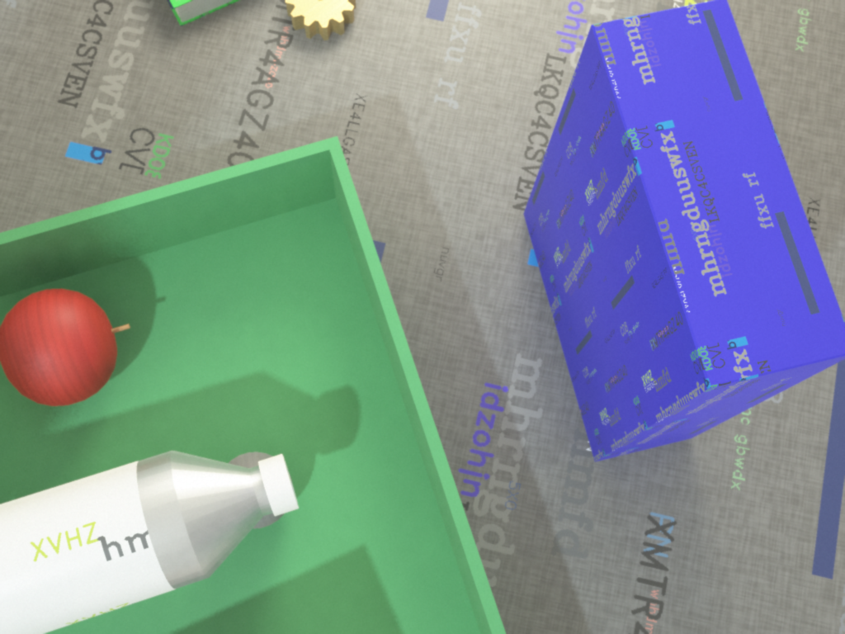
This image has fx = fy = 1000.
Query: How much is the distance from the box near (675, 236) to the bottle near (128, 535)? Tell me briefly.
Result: They're about 29.2 centimetres apart.
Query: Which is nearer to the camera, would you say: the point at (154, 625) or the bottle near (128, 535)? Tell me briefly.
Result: The bottle near (128, 535) is nearer.
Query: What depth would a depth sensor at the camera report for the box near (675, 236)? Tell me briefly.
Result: Looks like 40.4 centimetres.
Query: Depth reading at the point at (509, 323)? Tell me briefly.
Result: It's roughly 62.2 centimetres from the lens.
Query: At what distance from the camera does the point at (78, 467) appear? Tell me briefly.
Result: Depth: 58.6 centimetres.
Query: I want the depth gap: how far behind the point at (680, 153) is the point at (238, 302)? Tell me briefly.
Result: By about 20.3 centimetres.
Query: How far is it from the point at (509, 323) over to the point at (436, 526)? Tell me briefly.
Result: roughly 13.3 centimetres
